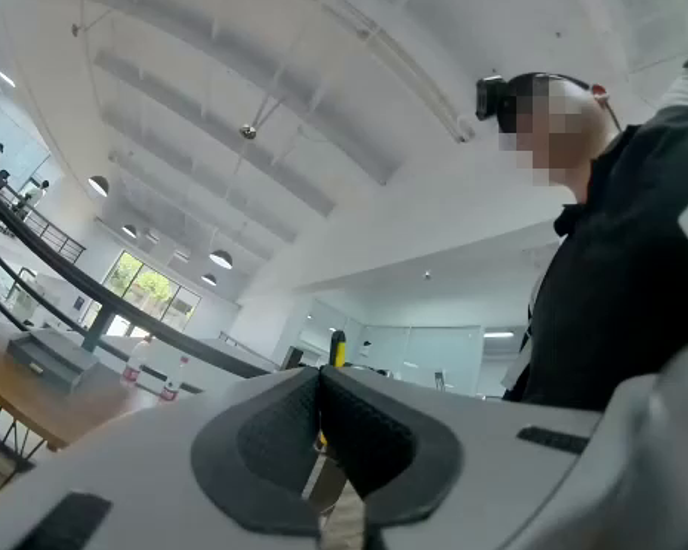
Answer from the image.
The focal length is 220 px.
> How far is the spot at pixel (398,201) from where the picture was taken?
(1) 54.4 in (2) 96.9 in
(2) 96.9 in
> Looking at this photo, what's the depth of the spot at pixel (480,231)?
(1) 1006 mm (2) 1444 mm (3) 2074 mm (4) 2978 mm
(2) 1444 mm
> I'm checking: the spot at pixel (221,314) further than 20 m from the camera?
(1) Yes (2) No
(2) No
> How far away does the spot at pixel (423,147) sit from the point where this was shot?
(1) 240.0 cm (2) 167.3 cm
(1) 240.0 cm
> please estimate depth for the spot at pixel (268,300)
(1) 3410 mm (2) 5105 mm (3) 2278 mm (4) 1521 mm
(2) 5105 mm
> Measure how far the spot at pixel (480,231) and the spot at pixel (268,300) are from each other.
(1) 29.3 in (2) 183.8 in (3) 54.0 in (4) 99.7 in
(2) 183.8 in
